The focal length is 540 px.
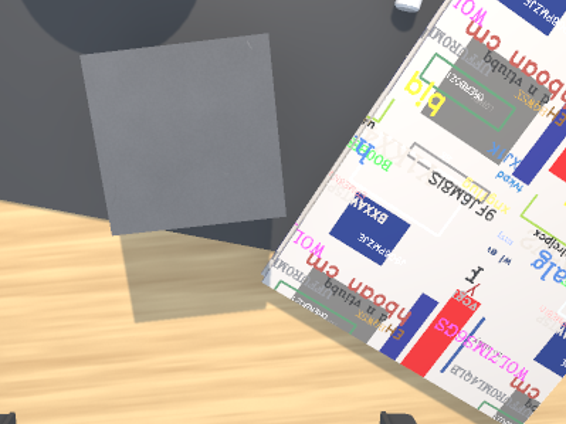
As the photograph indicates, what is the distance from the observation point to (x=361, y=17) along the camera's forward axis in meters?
0.226

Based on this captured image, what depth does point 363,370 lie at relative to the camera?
269mm

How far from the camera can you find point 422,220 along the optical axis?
0.238 meters

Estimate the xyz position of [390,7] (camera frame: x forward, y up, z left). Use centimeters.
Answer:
(22.6, 8.5, -4.4)

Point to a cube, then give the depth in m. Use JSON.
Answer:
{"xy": [186, 134], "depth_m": 0.173}

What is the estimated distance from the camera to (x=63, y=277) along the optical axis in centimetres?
24.5

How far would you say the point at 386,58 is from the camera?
0.231m

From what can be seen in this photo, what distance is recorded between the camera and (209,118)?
17.2 centimetres

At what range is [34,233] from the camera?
23.9cm

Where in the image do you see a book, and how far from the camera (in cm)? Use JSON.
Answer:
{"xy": [521, 149], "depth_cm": 23.4}

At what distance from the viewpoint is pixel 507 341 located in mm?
256
